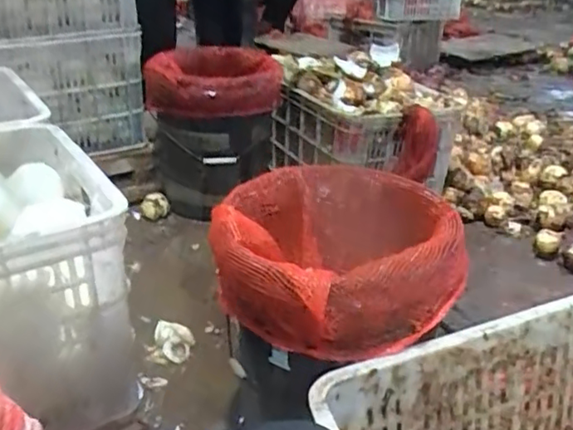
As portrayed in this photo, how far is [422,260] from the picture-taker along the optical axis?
68.6 centimetres

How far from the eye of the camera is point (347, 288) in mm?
654

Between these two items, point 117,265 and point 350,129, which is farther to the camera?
point 350,129

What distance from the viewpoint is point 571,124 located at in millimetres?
2298

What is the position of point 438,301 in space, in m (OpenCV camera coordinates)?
(0.174, 0.099, 0.692)

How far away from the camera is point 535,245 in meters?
1.402

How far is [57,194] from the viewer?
0.804 meters

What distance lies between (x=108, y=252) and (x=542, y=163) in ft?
4.737

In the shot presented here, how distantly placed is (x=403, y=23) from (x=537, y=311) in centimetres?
198.0

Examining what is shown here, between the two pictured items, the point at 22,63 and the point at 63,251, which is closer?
the point at 63,251

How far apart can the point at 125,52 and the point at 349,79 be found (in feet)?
1.795

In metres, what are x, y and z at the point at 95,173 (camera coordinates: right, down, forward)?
(-0.236, -0.052, 0.750)

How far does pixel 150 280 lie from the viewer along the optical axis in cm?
127.1

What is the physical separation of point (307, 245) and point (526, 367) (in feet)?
1.050

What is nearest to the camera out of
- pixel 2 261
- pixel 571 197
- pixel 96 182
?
pixel 2 261

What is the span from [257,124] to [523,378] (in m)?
0.855

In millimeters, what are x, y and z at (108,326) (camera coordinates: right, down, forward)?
(-209, 131, 713)

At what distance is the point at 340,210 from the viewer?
0.863 meters

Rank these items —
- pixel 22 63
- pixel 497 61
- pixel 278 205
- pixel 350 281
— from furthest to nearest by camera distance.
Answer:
pixel 497 61
pixel 22 63
pixel 278 205
pixel 350 281

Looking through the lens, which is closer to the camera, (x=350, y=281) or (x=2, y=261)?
(x=2, y=261)

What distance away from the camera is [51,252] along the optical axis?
0.621 metres

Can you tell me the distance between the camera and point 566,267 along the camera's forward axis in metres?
1.334

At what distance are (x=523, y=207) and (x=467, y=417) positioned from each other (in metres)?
0.946
